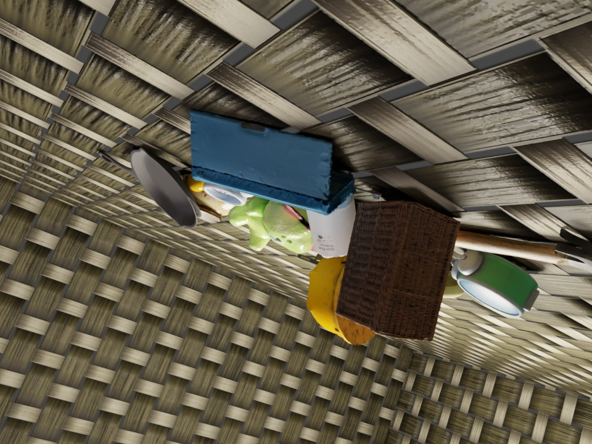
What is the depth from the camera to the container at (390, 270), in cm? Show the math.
Edge pixels: (411, 201), (380, 334)
True size across the line of sight ≈ 20.2 cm
Size in the image = √((411 - 380)² + (334 - 201)²) = 137 px
Focal length ≈ 570 px
Distance = focal length × true size / size in the image = 570 × 20.2 / 137 = 84.0 cm
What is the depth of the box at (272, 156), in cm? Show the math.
Edge pixels: (191, 141), (354, 185)
True size across the line of sight ≈ 23.9 cm
Size in the image = √((354 - 191)² + (185 - 141)²) = 169 px
Distance = focal length × true size / size in the image = 570 × 23.9 / 169 = 80.6 cm
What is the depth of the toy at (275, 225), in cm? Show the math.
Edge pixels: (229, 222), (307, 227)
True size across the line of sight ≈ 14.8 cm
Size in the image = √((307 - 229)² + (227 - 222)²) = 78 px
Distance = focal length × true size / size in the image = 570 × 14.8 / 78 = 108.2 cm
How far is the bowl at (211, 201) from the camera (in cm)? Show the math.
Edge pixels: (185, 182), (231, 217)
True size across the line of sight ≈ 12.3 cm
Size in the image = √((231 - 185)² + (217 - 182)²) = 58 px
Distance = focal length × true size / size in the image = 570 × 12.3 / 58 = 120.9 cm
